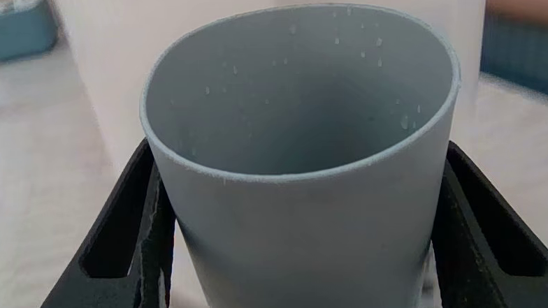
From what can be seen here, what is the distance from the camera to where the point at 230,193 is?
0.079 meters

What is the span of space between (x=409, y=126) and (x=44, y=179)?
0.392 m

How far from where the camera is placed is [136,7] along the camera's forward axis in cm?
16.0

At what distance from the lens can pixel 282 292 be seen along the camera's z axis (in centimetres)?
9.3

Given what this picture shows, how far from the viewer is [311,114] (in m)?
0.139

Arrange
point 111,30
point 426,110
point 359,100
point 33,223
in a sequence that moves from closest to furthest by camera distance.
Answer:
point 426,110, point 359,100, point 111,30, point 33,223

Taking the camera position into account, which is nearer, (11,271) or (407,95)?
(407,95)

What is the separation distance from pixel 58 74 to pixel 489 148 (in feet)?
2.086

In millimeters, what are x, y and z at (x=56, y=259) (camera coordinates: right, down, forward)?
(-154, 74, 313)

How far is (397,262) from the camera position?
9.4 centimetres

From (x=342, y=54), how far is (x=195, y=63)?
0.040 meters

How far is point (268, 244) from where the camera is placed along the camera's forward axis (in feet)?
0.275

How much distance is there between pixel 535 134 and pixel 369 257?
0.370 m

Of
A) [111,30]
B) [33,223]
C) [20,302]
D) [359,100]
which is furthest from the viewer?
[33,223]

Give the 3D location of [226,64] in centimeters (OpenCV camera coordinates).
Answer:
(-1.3, -2.4, 12.5)

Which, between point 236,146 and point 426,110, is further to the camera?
point 236,146

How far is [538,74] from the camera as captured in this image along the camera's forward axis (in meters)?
1.184

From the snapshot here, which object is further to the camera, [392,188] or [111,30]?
[111,30]

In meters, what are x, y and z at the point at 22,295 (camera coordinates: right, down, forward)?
(-0.163, 0.091, 0.285)

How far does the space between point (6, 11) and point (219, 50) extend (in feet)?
2.865

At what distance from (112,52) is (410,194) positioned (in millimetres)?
137

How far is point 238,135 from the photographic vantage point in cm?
13.7

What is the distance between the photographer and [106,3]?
166 millimetres
